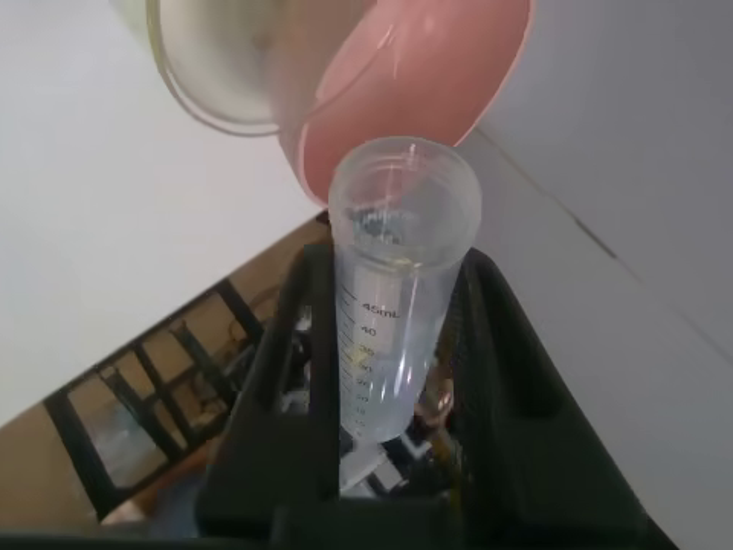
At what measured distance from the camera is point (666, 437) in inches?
19.26

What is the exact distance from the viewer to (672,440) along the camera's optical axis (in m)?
0.48

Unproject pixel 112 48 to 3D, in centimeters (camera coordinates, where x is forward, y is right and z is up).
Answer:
(20.6, -10.8, 9.6)

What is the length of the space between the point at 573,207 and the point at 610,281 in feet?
0.25

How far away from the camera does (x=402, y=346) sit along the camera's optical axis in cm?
12.6

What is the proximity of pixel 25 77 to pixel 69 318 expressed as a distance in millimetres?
177

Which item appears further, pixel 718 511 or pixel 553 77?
pixel 718 511

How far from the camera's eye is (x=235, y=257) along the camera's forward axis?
1.300 ft

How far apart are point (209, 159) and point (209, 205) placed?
4.1 cm

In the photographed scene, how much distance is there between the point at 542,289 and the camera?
0.52 meters

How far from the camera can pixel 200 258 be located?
364mm

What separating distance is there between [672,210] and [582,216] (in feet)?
0.27

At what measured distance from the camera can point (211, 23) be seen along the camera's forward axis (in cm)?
22.7

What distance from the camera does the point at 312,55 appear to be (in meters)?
0.20

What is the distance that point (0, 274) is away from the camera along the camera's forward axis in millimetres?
255

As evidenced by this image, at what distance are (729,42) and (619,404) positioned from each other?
37.4 centimetres

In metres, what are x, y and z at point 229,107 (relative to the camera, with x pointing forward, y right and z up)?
(0.273, -0.076, 0.093)

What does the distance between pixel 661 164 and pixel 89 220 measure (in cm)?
35.3

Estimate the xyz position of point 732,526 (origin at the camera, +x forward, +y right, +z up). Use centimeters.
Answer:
(47.8, 34.9, -24.0)

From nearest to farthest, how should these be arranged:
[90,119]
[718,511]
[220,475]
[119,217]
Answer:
[220,475], [90,119], [119,217], [718,511]

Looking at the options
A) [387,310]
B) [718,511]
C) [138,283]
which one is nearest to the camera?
[387,310]

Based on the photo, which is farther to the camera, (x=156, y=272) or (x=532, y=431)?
(x=156, y=272)

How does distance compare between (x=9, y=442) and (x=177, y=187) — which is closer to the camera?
(x=177, y=187)
